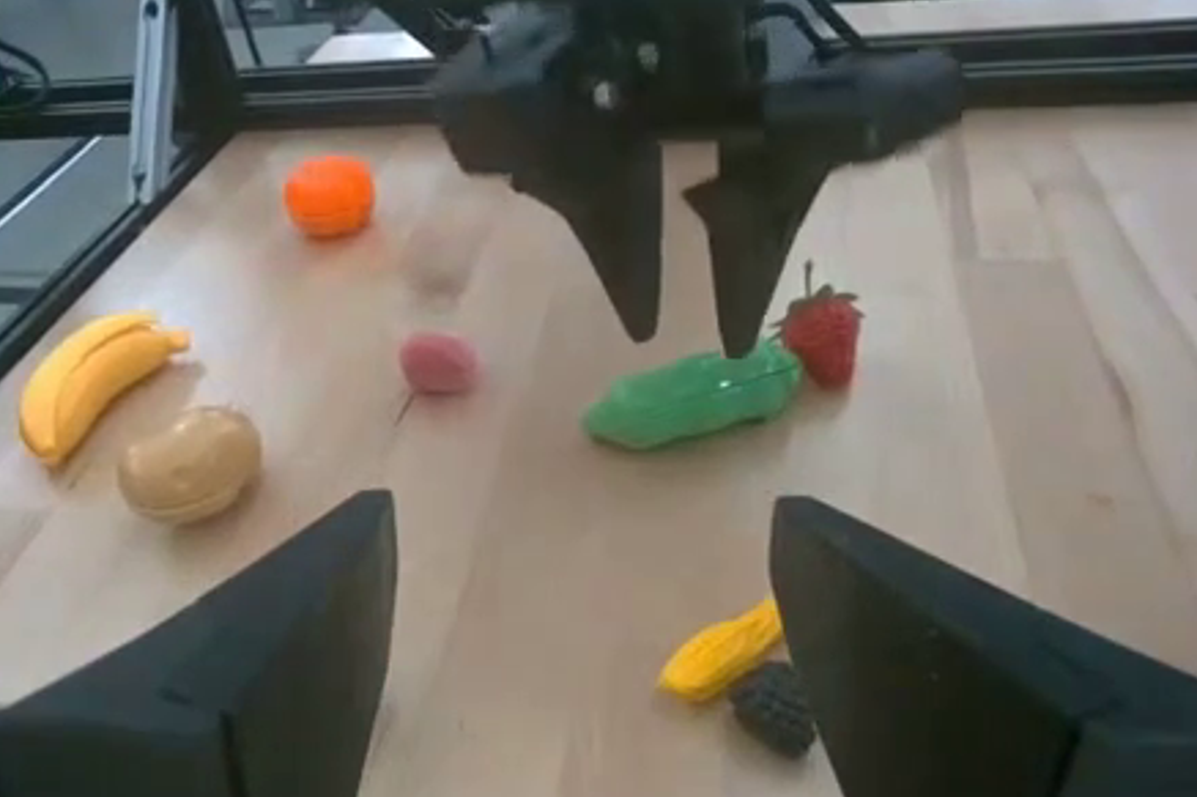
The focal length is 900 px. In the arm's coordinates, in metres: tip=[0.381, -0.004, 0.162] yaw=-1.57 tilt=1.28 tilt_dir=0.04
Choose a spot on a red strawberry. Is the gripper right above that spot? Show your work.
Red strawberry: pixel (820, 327)
Going straight down, the gripper lands: below the image
Offset right in the image ~ 0.107 m
Offset up in the image ~ 0.242 m
Image right, in the arm's axes = (cos(yaw), sin(yaw)) = (cos(-1.57), sin(-1.57)) = (0.001, -1.000)
Image up, in the arm's axes = (-sin(yaw), cos(yaw)) = (1.000, 0.001)
Move = offset right * image right + offset up * image up = 0.107 * (0.001, -1.000) + 0.242 * (1.000, 0.001) = (0.242, -0.107) m
New position = tip + move = (0.381, -0.004) + (0.242, -0.107) = (0.623, -0.111) m
Distance to move = sqrt(0.242**2 + (-0.107)**2) = 0.265 m
Lined up (within 0.02 m)? 0.265 >= 0.02, so no
